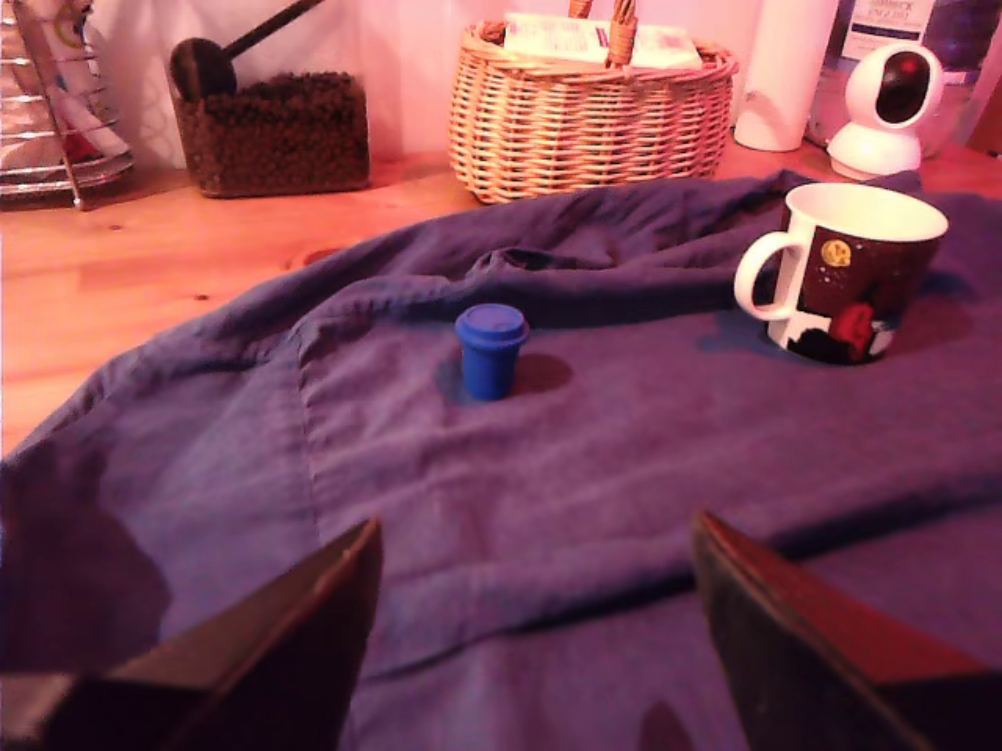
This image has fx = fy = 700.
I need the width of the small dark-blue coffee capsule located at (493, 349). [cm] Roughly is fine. 3 centimeters
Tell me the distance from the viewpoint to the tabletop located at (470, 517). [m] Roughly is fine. 0.28 meters
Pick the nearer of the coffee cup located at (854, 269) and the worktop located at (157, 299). the coffee cup
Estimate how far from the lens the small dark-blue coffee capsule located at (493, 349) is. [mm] 334 millimeters
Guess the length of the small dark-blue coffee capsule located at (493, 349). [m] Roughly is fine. 0.05 meters
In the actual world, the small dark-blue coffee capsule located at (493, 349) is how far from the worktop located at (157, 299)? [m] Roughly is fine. 0.23 meters
